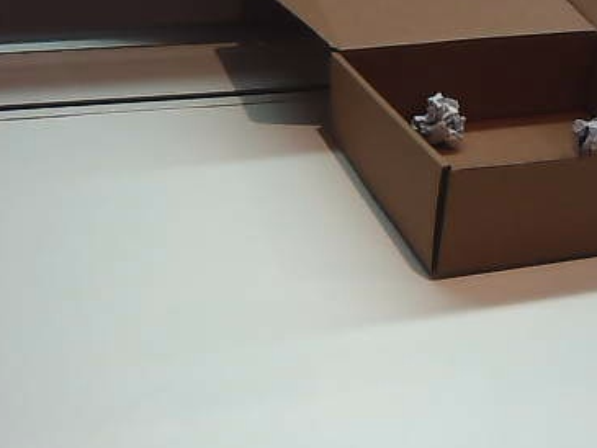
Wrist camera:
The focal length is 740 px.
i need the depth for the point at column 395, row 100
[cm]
53.2 cm
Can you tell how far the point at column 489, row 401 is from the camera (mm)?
302 mm
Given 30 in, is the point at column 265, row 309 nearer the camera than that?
Yes
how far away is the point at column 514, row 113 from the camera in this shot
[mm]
558 mm
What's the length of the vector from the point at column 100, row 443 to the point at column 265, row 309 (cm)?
10.5 cm
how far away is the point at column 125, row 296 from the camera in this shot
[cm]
36.8 cm
